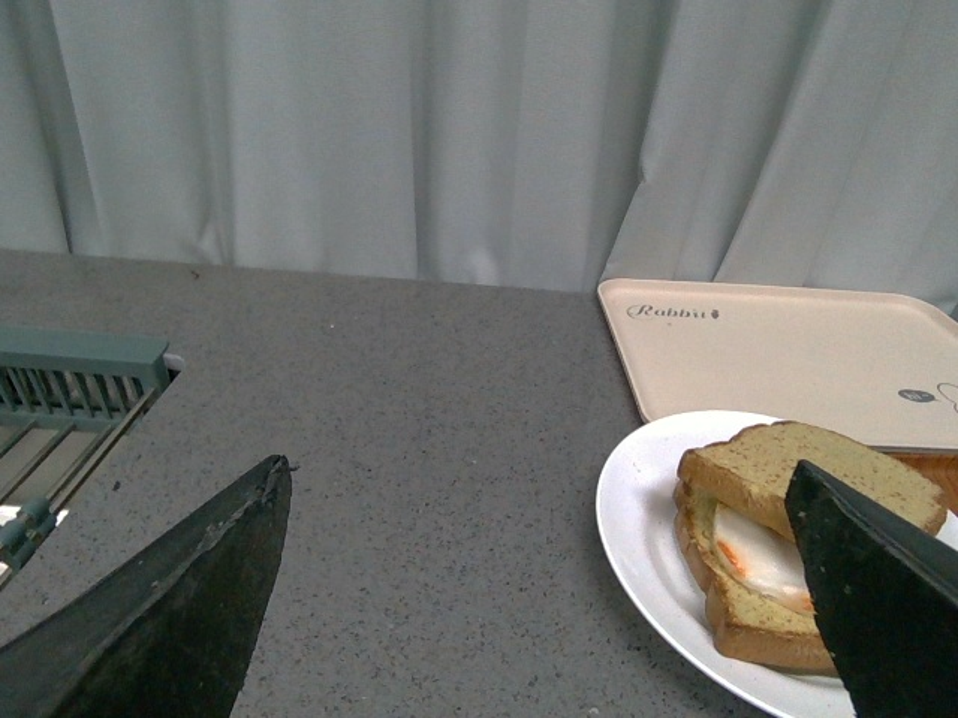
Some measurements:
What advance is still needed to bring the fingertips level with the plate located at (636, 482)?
0.219 m

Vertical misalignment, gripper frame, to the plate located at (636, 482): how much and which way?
0.191 m down

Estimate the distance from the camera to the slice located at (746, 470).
0.329 m

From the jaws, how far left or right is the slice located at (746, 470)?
0.138 m to the right

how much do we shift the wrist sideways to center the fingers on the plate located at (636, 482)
0.093 m to the right

